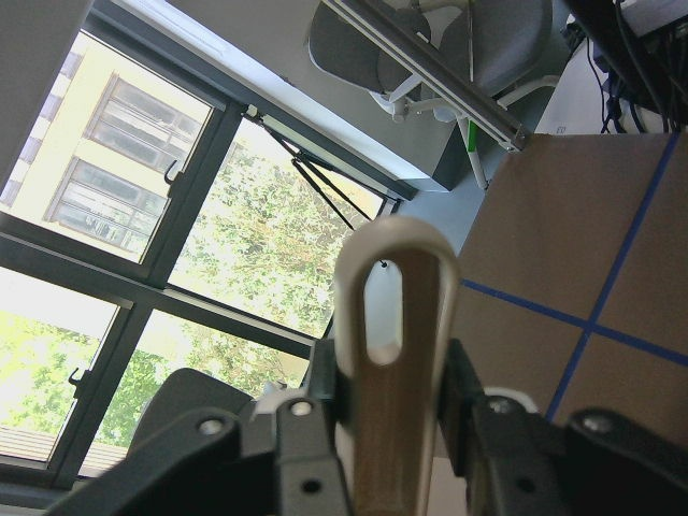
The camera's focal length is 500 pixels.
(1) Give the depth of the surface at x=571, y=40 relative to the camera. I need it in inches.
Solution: 35.5 in
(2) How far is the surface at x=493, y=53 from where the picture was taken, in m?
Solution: 1.691 m
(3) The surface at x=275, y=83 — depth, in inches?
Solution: 79.3 in
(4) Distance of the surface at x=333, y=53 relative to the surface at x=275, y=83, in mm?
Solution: 343 mm
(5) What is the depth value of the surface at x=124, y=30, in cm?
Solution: 195.3 cm
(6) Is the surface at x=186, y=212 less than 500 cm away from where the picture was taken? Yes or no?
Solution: yes
